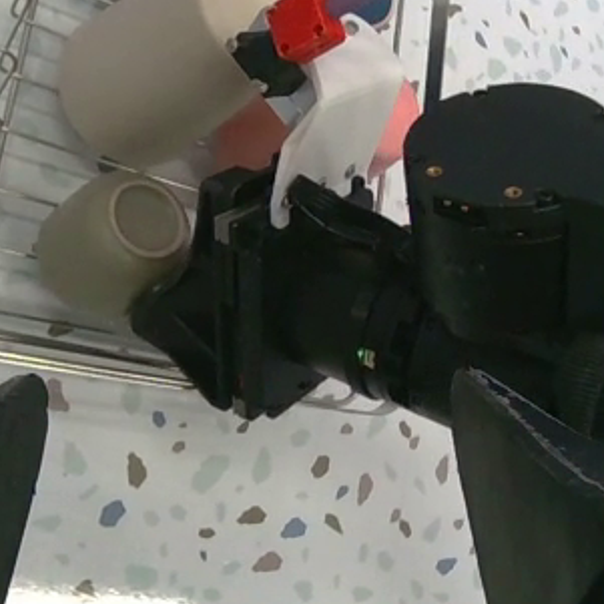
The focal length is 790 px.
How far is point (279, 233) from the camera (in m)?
0.280
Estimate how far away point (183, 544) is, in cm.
44.7
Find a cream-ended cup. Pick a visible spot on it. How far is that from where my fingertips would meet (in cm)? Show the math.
Where the fingertips would meet: pixel (250, 384), depth ≈ 14.8 cm
Cream-ended cup: pixel (117, 237), depth ≈ 35.3 cm
Ahead = object depth - fingertip depth = 35.3 - 14.8 = 20.5 cm
Right of the fingertips ≈ -7.1 cm
Down from the fingertips ≈ -3.2 cm
Total distance = √(ahead² + right² + down²) = √(20.5² + (-7.1)² + (-3.2)²) = 21.9 cm
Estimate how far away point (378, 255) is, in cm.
27.3
